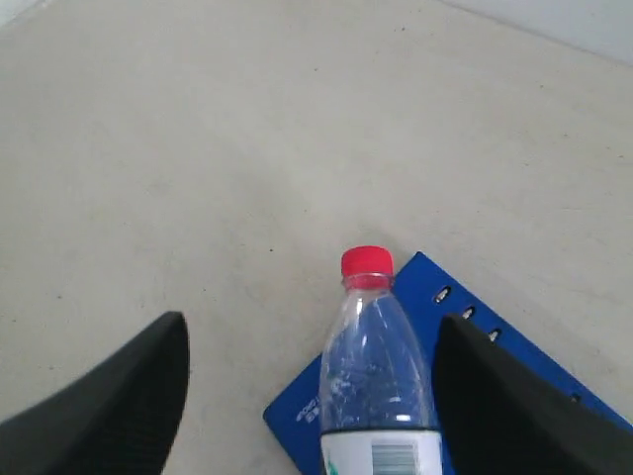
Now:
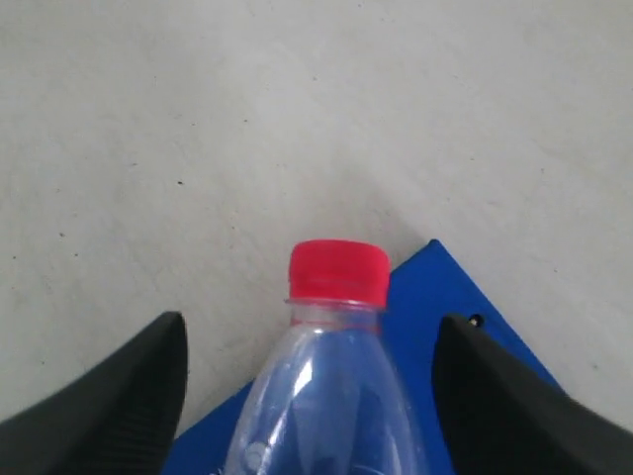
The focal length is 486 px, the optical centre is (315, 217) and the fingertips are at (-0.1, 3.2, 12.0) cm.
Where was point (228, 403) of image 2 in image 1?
[312, 364]
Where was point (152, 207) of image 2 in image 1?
[257, 266]
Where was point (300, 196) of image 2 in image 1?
[340, 244]
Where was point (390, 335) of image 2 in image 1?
[401, 299]
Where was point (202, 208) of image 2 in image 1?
[286, 261]
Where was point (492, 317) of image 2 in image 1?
[456, 287]
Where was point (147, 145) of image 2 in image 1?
[249, 233]
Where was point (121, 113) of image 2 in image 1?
[231, 218]
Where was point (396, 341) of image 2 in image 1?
[405, 307]
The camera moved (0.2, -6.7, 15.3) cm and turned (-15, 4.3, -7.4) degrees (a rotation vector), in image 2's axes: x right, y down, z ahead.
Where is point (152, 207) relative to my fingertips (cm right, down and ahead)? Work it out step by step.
In image 1: (257, 266)
Lens distortion: small
With the camera's turn undone = (257, 266) rotated by (15, -4.3, 7.4) degrees = (221, 127)
Parallax in y = 127 - 207 = -80 px
Pixels from centre = 127 - 217 = -90 px
Depth = (focal length × move down - pixels from centre × move ahead) / parallax = (486 × (-6.7) - (-90) × 15.3) / (-80) = (-3256.2 - (-1377)) / (-80) = -1879.2 / (-80) = 23.5 cm
Right of the camera = (x - centre x) × depth / focal length = (152 - 315) × 23.5 / 486 = -7.9 cm
Down from the camera = (y - centre y) × depth / focal length = (207 - 217) × 23.5 / 486 = -0.5 cm
From the fingertips = (right, down, depth) - fingertips = (-7.9, -0.5, 23.5) - (-0.1, 3.2, 12.0) = (-7.8, -3.7, 11.5) cm
Between the fingers? no
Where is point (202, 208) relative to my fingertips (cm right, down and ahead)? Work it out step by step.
In image 1: (286, 261)
Lens distortion: small
With the camera's turn undone = (286, 261) rotated by (15, -4.3, 7.4) degrees = (251, 126)
Parallax in y = 126 - 208 = -82 px
Pixels from centre = 126 - 217 = -91 px
Depth = (focal length × move down - pixels from centre × move ahead) / parallax = (486 × (-6.7) - (-91) × 15.3) / (-82) = (-3256.2 - (-1392.3)) / (-82) = -1863.9 / (-82) = 22.7 cm
Right of the camera = (x - centre x) × depth / focal length = (202 - 315) × 22.7 / 486 = -5.3 cm
Down from the camera = (y - centre y) × depth / focal length = (208 - 217) × 22.7 / 486 = -0.4 cm
From the fingertips = (right, down, depth) - fingertips = (-5.3, -0.4, 22.7) - (-0.1, 3.2, 12.0) = (-5.2, -3.6, 10.7) cm
Between the fingers? no
